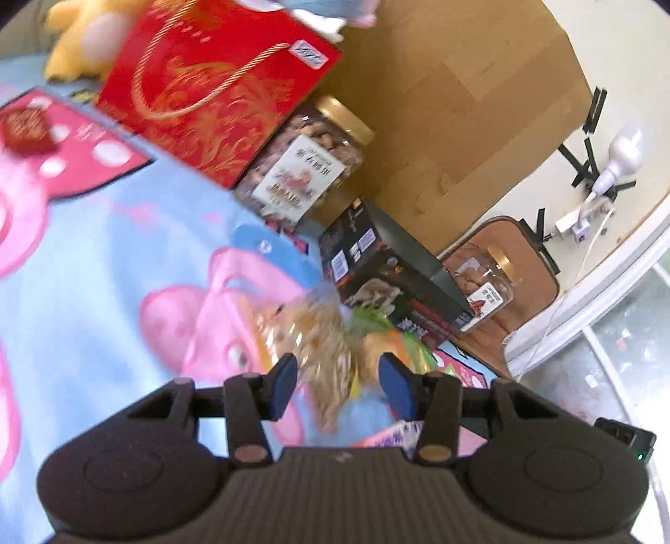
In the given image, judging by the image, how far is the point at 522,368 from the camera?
0.69 metres

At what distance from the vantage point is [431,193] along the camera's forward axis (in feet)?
1.59

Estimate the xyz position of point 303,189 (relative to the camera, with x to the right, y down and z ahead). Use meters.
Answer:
(-0.041, -0.103, 0.316)

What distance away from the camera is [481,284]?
1.584 ft

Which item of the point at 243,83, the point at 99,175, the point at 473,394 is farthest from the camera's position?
the point at 243,83

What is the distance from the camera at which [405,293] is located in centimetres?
33.7

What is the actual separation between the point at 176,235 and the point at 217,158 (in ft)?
0.39

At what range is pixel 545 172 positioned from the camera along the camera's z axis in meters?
0.46

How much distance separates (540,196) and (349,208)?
39.6 centimetres

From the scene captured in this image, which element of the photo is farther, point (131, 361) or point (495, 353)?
point (495, 353)

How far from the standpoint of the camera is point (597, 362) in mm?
542

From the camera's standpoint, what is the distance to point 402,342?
0.29 m

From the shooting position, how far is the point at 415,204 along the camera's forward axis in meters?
0.50

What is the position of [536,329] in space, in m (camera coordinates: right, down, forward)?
(0.512, 0.110, 0.708)

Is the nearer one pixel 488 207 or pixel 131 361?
pixel 131 361

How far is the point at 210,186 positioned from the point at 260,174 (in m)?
0.05

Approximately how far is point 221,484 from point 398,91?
18.00 inches

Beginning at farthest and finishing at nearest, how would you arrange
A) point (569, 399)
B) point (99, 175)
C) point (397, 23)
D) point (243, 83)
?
1. point (569, 399)
2. point (397, 23)
3. point (243, 83)
4. point (99, 175)

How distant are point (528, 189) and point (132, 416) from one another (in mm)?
617

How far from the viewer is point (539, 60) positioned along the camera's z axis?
31.3cm

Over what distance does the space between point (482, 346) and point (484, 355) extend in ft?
0.15

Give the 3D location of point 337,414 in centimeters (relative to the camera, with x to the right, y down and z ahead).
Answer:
(-0.4, 8.9, 20.6)

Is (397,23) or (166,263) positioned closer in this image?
(166,263)
